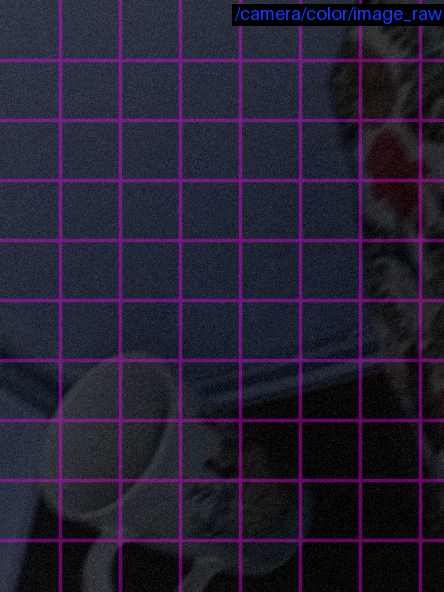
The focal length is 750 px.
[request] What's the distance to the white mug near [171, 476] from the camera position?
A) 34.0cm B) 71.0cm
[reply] A)
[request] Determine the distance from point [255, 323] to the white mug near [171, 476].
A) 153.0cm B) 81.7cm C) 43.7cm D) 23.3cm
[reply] D)
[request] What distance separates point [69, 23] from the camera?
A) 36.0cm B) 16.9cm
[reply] A)
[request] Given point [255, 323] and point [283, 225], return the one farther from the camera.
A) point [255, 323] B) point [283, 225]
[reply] A)
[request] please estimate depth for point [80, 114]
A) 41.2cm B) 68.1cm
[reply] A)
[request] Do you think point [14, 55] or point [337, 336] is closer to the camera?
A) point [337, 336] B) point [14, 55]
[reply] B)
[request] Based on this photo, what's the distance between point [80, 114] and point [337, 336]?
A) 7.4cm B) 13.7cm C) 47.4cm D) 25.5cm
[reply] D)
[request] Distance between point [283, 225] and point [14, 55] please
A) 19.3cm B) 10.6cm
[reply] A)
